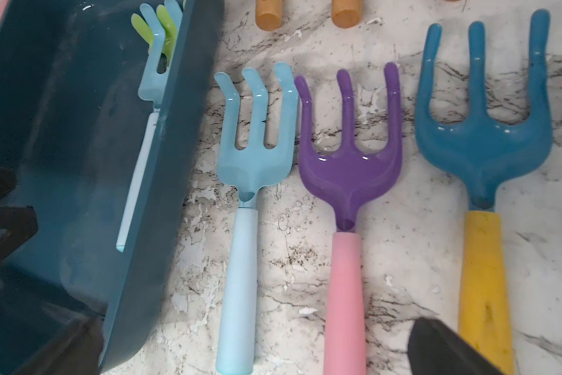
Query: How much farther forward along the gripper's axis is the light blue hand rake at (251, 169) than the fingertips in cm?
Result: 16.7 centimetres
Query: can u tell if the blue fork at (484, 150) is left or right of gripper
Result: Right
Query: find the forward offset of the blue fork at (484, 150) from the fingertips along the gripper's axis
(in cm)
Result: 11.9 centimetres
Query: Is the light blue hand rake at (251, 169) left or right of the gripper, and by how much in cm?
Result: 0.3 centimetres to the right
